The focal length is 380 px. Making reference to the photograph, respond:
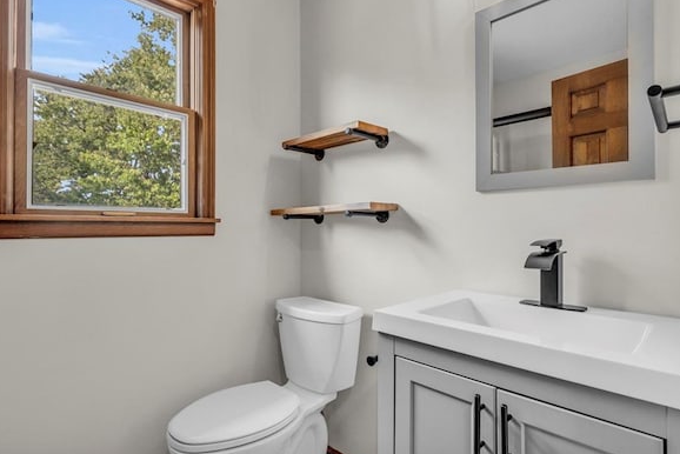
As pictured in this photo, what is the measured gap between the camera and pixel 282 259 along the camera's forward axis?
6.49 ft

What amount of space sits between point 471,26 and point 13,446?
2112 millimetres

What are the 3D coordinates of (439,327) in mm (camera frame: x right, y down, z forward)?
(239, 243, 913)

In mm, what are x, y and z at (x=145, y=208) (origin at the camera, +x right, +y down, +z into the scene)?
(-819, -76, 1554)

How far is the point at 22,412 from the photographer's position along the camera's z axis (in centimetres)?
120

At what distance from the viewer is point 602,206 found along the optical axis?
1102 mm

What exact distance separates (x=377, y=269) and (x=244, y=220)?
0.68 metres

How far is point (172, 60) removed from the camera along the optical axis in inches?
66.1

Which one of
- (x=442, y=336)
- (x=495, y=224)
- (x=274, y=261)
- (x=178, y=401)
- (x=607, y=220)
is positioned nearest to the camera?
(x=442, y=336)

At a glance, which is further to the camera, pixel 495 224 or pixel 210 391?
pixel 210 391

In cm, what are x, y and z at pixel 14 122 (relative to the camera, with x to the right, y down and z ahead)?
(-107, -34, 120)

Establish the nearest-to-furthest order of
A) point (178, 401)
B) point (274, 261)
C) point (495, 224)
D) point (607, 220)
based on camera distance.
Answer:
point (607, 220) < point (495, 224) < point (178, 401) < point (274, 261)

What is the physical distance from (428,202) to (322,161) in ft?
2.19

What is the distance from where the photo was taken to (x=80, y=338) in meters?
1.32

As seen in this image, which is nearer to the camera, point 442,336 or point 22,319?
point 442,336

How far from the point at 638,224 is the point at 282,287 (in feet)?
4.88

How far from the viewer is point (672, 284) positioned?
1.00 m

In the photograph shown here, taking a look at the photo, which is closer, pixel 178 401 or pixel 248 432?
pixel 248 432

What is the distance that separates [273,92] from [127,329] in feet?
4.27

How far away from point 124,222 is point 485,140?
4.51 ft

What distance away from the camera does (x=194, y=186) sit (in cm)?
167

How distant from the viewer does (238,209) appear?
179 cm

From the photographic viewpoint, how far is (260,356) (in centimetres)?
187
